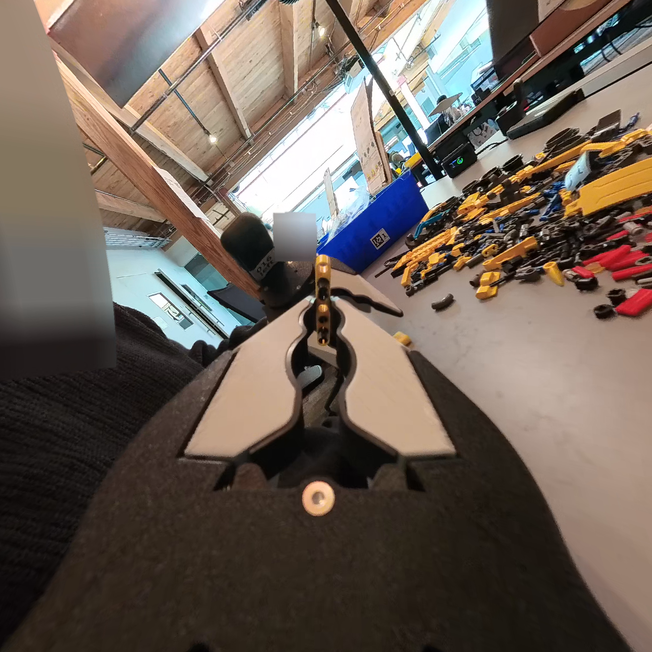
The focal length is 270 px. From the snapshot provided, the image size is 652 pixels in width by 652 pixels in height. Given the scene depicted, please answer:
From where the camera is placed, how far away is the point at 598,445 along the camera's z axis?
10.6 cm

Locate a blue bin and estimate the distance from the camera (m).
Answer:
(377, 229), 0.617 m

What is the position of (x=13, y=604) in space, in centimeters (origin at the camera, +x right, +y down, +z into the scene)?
(-14.4, 12.9, 12.6)

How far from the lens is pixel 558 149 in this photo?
334mm

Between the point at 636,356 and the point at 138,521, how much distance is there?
0.187 m

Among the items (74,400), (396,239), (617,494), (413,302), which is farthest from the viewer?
(396,239)

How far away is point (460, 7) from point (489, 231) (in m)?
7.120

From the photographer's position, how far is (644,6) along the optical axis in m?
1.197

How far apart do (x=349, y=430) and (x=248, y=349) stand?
46 millimetres

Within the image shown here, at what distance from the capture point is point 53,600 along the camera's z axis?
44 mm

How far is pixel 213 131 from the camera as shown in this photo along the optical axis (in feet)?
15.529

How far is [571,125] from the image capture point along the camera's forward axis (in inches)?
16.41

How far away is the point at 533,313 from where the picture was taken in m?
0.180

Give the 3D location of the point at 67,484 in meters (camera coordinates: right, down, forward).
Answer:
(-0.160, 0.098, 0.169)

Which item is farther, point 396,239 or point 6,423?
point 396,239

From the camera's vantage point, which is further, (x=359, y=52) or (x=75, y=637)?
(x=359, y=52)

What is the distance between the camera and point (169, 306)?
473.9cm

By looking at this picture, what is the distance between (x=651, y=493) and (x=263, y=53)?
580.6cm
